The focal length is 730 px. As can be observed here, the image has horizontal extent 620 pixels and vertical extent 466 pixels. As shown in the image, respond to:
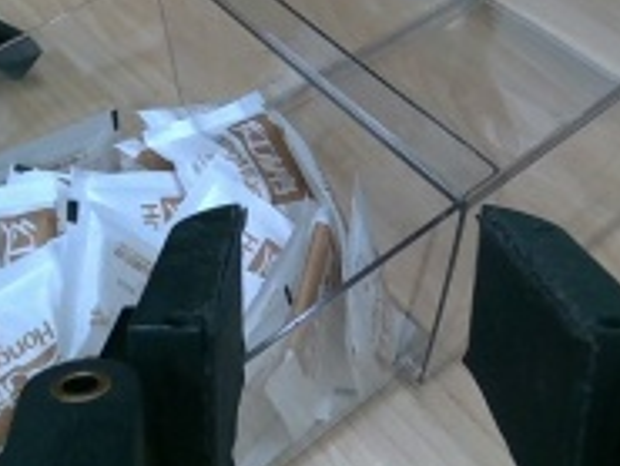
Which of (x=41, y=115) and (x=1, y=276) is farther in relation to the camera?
(x=41, y=115)

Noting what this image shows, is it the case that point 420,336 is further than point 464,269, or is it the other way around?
point 420,336

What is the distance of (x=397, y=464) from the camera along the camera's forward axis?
0.256 metres

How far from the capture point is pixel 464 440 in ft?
0.856

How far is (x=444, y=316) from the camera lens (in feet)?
0.799

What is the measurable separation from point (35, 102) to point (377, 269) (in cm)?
16.1

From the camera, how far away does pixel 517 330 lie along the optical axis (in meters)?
0.086

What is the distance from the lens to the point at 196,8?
25.0cm

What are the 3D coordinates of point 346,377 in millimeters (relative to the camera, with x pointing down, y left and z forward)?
(47, -12, 242)

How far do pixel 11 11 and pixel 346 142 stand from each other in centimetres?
28.5

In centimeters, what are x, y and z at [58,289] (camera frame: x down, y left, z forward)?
(1.7, 7.4, 21.2)

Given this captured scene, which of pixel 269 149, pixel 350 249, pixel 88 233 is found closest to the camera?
pixel 88 233

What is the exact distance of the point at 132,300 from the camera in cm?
21.1

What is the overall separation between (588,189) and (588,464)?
7.55 inches

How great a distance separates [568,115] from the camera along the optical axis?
1.151 feet

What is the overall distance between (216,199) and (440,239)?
0.081 m

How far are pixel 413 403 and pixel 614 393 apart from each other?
0.202 m

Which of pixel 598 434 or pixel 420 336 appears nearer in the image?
pixel 598 434

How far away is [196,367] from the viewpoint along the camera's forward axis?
7.3 cm

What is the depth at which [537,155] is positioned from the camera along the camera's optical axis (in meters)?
0.194

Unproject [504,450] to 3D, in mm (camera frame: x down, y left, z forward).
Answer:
(77, -68, 259)

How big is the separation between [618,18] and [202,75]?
0.664 feet

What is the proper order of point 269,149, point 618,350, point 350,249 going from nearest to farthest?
1. point 618,350
2. point 350,249
3. point 269,149
